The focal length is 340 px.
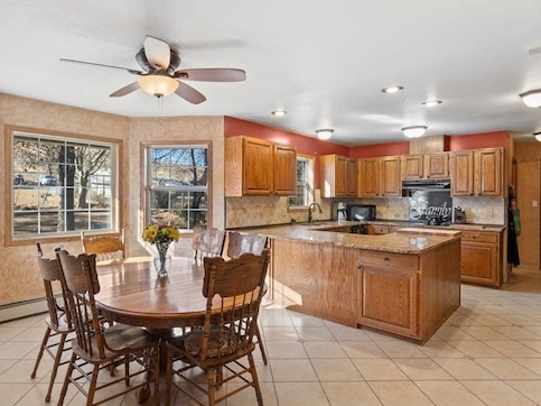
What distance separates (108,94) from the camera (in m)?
3.56

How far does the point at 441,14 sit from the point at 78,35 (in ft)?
7.66

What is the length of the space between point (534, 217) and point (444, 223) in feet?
7.75

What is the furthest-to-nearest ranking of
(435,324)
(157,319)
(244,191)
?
(244,191), (435,324), (157,319)

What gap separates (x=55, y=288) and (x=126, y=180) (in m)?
1.58

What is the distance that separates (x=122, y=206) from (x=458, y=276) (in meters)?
4.30

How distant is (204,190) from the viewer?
15.1 ft

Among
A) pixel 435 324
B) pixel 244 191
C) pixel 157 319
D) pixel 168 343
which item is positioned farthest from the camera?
pixel 244 191

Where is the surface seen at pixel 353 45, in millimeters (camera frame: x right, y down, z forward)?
(596, -1151, 2561)

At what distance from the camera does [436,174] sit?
597 cm

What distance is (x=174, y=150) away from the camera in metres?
4.59

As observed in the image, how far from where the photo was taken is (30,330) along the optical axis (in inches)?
129

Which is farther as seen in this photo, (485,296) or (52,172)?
(485,296)

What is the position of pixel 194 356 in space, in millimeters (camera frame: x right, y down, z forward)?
(-443, 879, 1934)

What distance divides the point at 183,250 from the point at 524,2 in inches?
157

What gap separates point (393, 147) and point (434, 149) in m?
0.75

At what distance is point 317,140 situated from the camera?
21.1ft

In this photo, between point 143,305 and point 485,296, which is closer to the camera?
point 143,305

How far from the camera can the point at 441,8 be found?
2078 mm

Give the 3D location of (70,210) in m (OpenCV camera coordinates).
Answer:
(-2.50, 0.09, 4.05)

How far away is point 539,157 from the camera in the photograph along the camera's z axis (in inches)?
272

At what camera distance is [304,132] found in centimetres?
587

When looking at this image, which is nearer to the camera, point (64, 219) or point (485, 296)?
point (64, 219)
